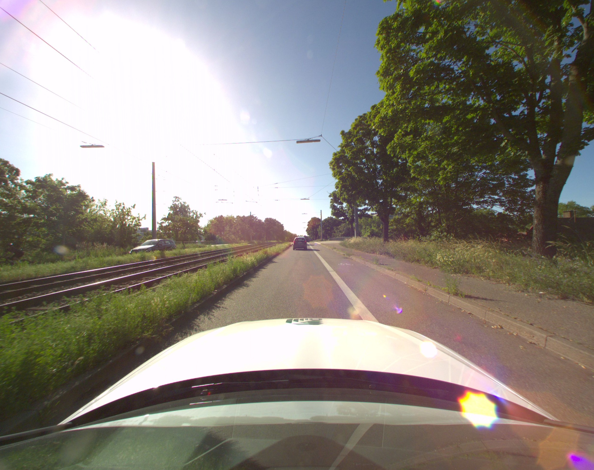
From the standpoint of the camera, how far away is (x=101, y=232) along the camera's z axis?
26.8 meters

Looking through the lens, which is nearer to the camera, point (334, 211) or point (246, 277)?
point (246, 277)

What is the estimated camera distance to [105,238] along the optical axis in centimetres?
2730

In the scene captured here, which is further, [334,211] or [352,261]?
[334,211]

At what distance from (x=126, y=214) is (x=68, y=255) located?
1451 centimetres

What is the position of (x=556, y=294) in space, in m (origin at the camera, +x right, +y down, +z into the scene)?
(5.31, 1.25, 4.62)

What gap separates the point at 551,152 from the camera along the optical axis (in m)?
6.00

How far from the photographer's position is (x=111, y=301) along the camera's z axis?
3878 mm

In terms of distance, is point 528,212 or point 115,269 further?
point 528,212

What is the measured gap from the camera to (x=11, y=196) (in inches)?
681

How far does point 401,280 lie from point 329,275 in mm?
2523

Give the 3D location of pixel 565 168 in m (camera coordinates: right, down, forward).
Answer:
(6.65, -1.61, 5.58)

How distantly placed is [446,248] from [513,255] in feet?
8.84

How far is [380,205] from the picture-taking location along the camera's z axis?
55.5 ft

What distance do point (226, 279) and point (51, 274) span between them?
792cm

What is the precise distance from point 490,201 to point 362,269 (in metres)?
12.8

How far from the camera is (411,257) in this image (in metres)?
10.7

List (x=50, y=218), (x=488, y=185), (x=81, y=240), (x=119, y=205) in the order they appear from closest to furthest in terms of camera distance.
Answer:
(x=488, y=185) < (x=50, y=218) < (x=81, y=240) < (x=119, y=205)

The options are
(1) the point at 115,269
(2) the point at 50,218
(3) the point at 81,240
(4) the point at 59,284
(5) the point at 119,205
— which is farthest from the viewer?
(5) the point at 119,205

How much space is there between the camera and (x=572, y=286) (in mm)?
4366

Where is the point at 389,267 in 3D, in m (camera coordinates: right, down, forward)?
(3.72, 1.39, 9.34)

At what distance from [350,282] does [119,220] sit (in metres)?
35.3

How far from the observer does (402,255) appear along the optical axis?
11439mm
